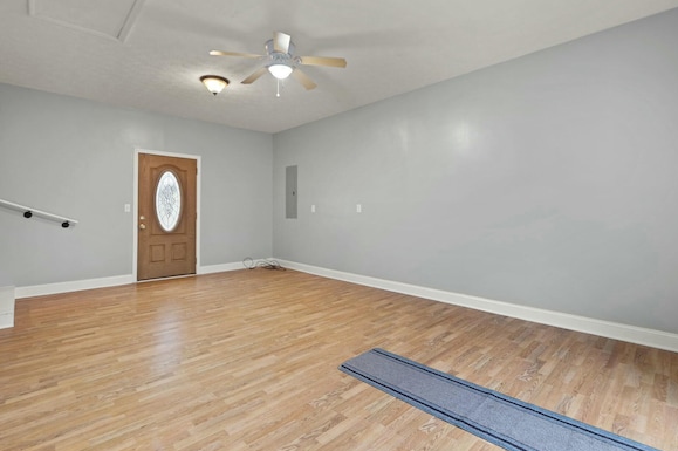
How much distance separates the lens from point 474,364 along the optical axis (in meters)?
2.69

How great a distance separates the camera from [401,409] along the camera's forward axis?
2.10 metres

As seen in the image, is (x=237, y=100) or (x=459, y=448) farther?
(x=237, y=100)

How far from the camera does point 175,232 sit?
593cm

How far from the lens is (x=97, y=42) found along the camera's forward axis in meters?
3.28

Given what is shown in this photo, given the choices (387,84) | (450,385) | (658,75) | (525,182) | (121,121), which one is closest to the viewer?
(450,385)

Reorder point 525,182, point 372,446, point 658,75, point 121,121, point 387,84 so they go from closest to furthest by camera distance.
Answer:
1. point 372,446
2. point 658,75
3. point 525,182
4. point 387,84
5. point 121,121

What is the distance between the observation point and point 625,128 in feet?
10.1

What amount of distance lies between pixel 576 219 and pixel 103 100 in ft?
21.0

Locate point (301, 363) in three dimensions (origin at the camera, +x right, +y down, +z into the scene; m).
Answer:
(-0.30, 1.09, 2.68)

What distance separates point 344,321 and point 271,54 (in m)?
2.83

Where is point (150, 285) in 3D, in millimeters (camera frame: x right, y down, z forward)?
(-3008, 948, 5346)

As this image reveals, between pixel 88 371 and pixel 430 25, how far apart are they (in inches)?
157

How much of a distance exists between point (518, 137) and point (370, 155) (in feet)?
7.21

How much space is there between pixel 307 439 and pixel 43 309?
13.2 ft

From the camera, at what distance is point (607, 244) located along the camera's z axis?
319 cm

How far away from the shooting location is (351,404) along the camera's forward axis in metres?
2.13

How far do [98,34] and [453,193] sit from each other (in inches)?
164

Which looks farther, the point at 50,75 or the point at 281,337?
the point at 50,75

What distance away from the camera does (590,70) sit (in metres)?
3.24

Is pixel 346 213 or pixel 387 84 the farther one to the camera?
pixel 346 213

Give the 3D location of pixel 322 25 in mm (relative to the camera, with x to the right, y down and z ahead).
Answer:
(-149, -1789, 2966)

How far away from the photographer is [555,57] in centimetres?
345
